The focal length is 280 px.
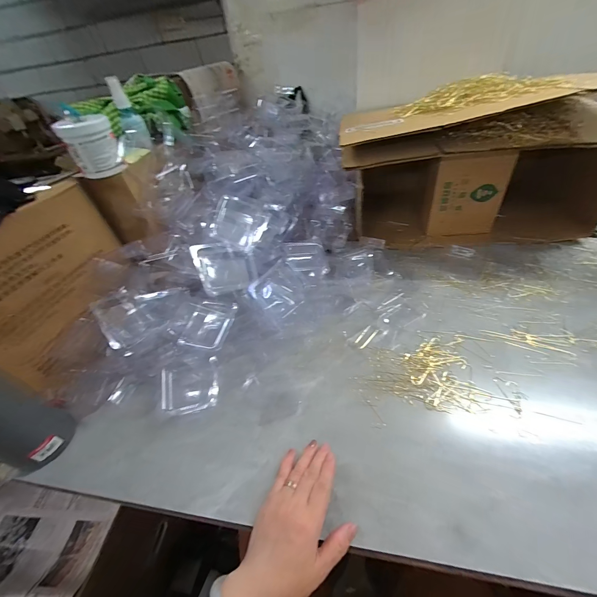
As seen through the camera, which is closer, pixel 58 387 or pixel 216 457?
pixel 216 457

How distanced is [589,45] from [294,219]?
903mm

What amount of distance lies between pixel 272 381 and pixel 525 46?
3.319ft

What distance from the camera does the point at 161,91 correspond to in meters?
0.606

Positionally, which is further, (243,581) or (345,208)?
(345,208)

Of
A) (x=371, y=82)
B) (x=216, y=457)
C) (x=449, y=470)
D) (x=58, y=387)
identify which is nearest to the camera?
(x=449, y=470)

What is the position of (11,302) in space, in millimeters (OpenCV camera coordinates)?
(-432, 6, 424)

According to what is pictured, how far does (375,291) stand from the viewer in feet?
1.845

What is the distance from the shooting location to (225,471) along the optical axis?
1.230 feet

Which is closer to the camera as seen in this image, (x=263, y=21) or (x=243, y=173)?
(x=243, y=173)

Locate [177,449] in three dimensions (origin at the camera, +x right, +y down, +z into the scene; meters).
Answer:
(-0.178, 0.223, 0.416)

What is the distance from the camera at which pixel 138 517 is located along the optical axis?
2.326 ft

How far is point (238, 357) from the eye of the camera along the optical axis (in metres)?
0.503

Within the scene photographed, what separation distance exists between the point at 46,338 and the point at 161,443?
26.8 centimetres

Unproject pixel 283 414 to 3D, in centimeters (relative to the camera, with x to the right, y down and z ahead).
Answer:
(-2.2, 17.4, 42.3)

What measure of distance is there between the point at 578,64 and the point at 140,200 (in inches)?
45.51

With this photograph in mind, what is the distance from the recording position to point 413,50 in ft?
2.326

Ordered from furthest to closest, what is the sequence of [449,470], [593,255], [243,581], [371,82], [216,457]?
[371,82], [593,255], [216,457], [449,470], [243,581]

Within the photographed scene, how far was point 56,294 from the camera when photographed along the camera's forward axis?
0.484m

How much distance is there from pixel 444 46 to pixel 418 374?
807 mm

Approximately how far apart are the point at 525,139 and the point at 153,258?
2.254ft

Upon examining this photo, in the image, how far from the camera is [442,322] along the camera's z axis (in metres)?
0.507

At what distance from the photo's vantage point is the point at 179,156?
0.565m
